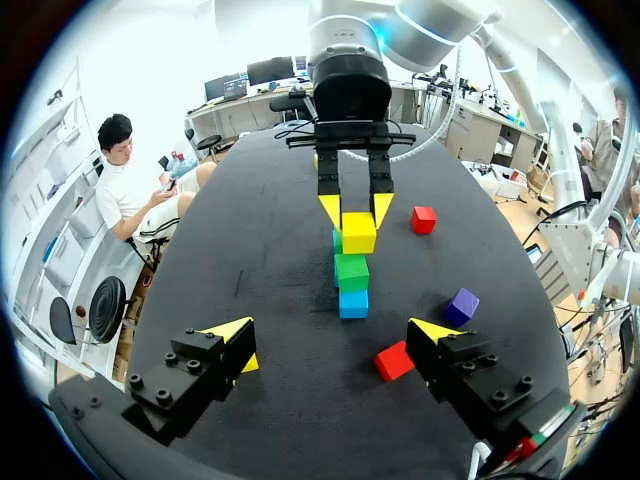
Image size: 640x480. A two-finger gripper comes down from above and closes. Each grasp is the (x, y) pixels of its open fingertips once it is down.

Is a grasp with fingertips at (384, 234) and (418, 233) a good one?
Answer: No

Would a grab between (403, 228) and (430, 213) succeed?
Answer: Yes

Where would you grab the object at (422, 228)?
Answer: [[406, 223], [436, 225]]

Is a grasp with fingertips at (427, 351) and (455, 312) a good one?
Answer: No

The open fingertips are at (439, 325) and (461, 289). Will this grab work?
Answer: Yes

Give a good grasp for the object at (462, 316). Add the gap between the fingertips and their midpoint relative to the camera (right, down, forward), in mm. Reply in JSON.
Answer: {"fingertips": [[429, 322], [481, 300]], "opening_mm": 87, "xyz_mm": [157, 82, 215]}

